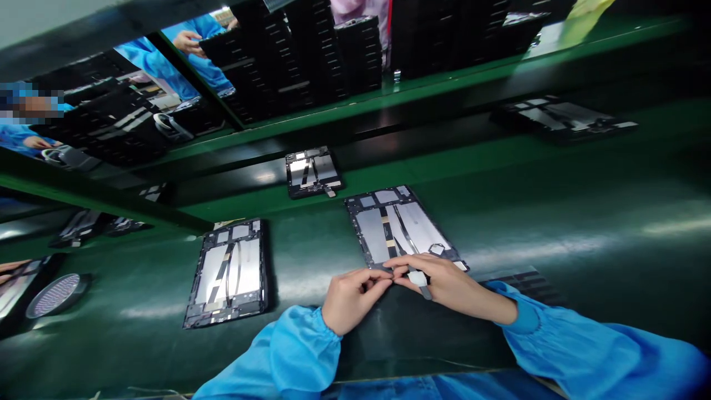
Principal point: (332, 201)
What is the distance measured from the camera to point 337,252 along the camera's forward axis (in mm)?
366

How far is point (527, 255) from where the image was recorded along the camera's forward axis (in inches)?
11.69

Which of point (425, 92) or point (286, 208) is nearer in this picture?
point (286, 208)

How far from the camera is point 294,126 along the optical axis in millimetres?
829

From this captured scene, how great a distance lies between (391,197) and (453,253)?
17.6 centimetres

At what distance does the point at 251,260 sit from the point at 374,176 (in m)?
0.40

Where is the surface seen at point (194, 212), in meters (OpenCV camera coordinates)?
(-0.431, 0.047, 0.552)

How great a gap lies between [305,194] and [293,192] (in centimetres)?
3.3

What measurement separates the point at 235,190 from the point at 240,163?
241mm

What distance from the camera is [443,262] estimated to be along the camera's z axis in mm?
241

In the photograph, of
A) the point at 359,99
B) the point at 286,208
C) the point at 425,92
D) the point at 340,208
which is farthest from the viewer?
the point at 359,99

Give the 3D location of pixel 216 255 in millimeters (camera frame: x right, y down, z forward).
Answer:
(-265, 162, 400)

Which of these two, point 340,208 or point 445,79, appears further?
point 445,79

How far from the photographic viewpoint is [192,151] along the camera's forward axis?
3.031ft

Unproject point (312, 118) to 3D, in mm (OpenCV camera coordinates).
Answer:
(-94, -510, 819)

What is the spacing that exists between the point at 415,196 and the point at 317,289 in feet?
1.05

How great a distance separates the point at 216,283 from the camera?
0.36 meters

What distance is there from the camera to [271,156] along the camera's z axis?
72.2 cm

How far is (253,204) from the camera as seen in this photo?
0.53 metres

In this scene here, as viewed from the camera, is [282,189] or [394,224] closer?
[394,224]

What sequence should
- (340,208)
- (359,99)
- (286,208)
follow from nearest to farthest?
(340,208)
(286,208)
(359,99)

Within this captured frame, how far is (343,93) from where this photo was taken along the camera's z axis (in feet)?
2.65

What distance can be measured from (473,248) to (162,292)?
2.223 ft
